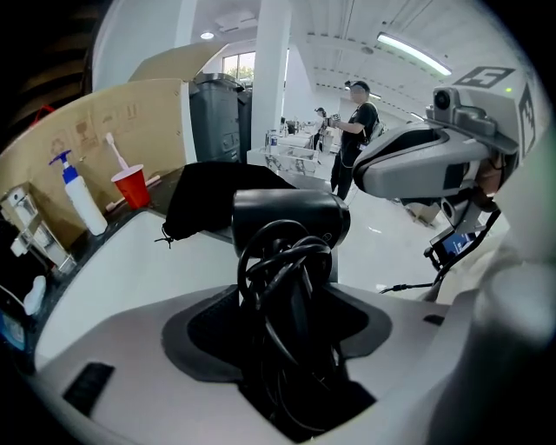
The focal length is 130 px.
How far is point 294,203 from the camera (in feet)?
0.41

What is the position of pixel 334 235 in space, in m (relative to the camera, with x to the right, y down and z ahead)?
(0.058, 0.015, 0.131)

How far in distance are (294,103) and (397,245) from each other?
5120mm

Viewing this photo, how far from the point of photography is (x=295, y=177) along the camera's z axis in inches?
14.07

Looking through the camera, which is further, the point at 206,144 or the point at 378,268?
the point at 378,268

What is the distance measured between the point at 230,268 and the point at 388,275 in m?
1.67

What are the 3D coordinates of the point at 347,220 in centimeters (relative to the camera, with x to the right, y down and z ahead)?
(7.3, -0.2, 13.2)

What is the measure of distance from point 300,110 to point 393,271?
5256mm

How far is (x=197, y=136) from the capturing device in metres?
0.71

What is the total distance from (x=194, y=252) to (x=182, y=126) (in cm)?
42.8

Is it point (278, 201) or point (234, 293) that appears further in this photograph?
point (278, 201)

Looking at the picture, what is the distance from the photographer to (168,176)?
1.051ft

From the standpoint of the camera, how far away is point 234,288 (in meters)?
0.10

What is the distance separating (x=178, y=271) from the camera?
132mm

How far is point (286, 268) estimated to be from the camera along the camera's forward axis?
0.311ft

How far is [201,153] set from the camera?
2.591ft

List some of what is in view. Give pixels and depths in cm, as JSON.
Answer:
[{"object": "hair dryer", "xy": [290, 215], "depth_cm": 12.1}]

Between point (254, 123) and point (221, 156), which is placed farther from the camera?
point (254, 123)
